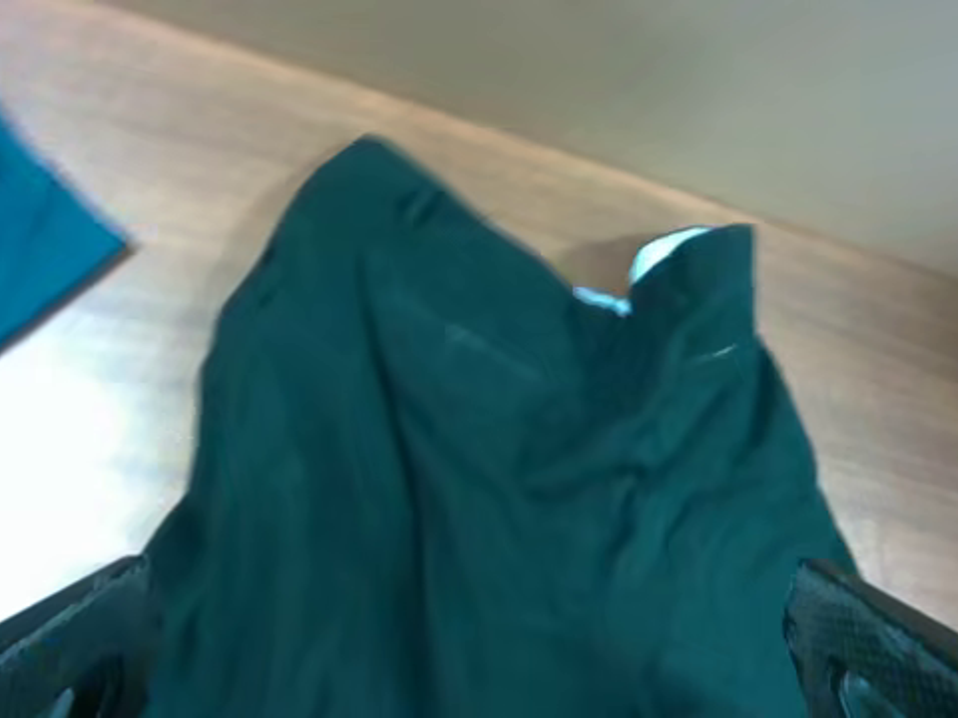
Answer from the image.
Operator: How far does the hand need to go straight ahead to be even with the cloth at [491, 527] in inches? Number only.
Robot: 9.4
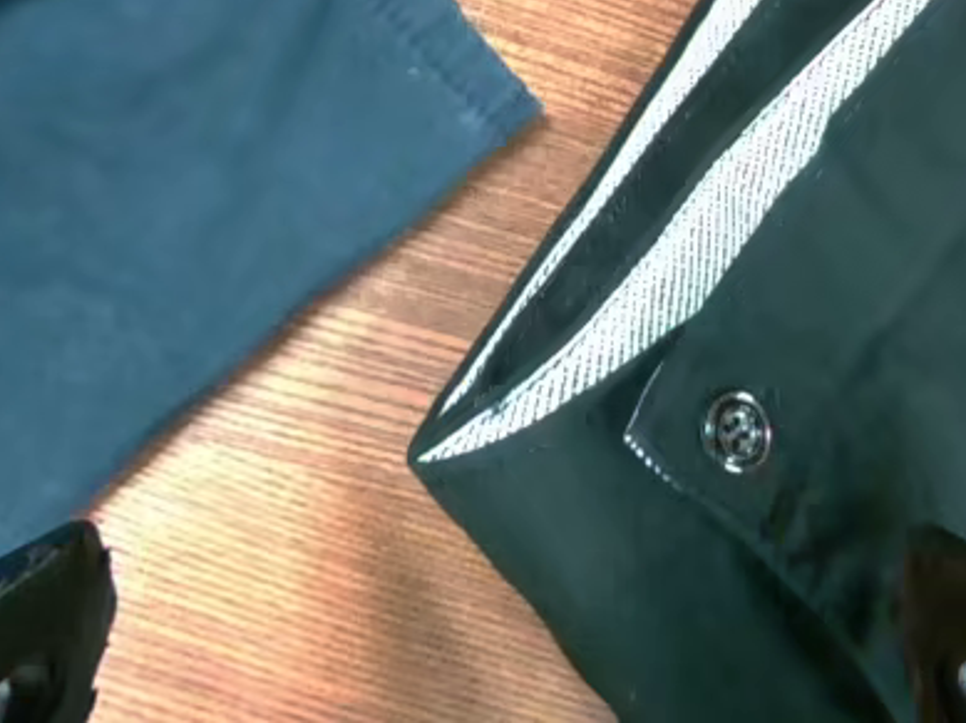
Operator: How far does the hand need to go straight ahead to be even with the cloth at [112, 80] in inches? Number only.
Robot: 3.5
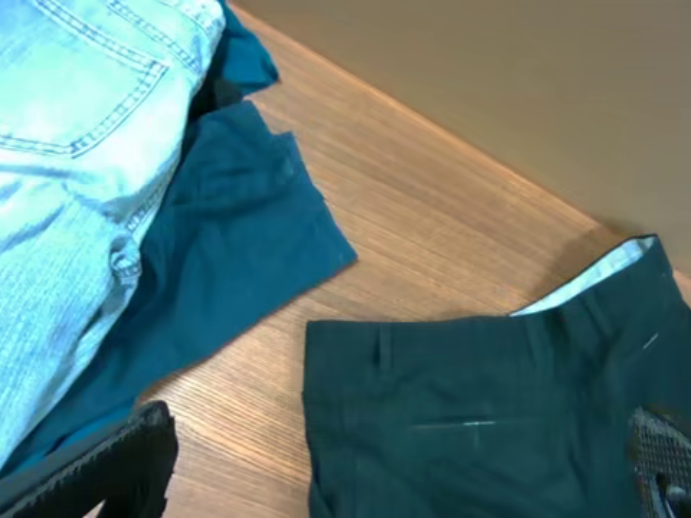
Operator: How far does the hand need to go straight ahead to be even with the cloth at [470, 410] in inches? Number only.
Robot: 9.5
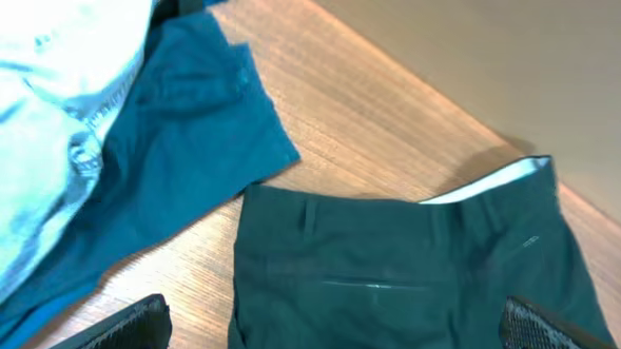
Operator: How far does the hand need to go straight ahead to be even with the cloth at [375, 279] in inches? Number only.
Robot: 8.3
